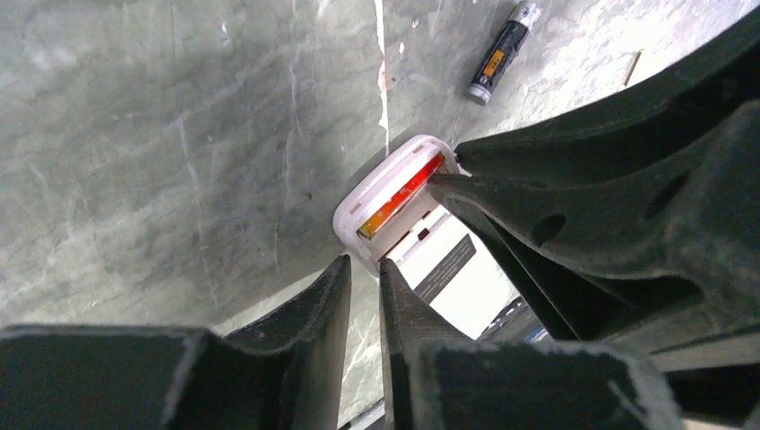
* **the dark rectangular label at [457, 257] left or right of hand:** right
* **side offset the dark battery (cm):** right 5
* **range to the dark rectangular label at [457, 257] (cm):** 18
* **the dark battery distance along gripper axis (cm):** 6
